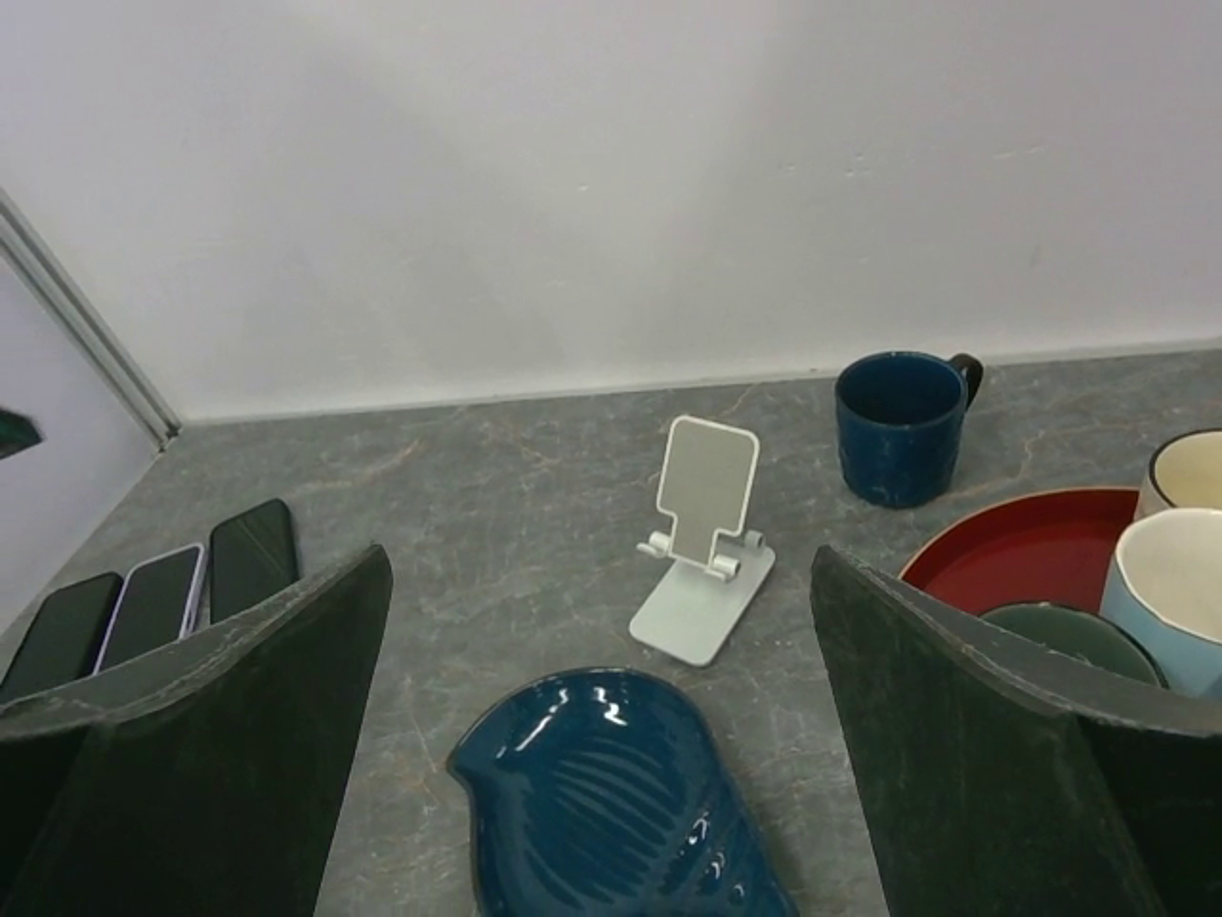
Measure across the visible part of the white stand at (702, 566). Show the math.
Actual size ≈ 15.7 cm
Opposite edges: (677, 657), (740, 430)
Size in pixels = √((740 − 677)² + (657 − 430)²) = 236 px
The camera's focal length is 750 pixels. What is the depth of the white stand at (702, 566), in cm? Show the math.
Depth = focal length × actual size / size in pixels = 750 × 15.7 / 236 = 49.9 cm
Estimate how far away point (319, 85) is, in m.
0.631
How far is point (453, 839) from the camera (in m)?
0.443
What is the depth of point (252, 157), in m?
0.685
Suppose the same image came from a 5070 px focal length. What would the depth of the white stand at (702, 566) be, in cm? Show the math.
Depth = focal length × actual size / size in pixels = 5070 × 15.7 / 236 = 337.3 cm
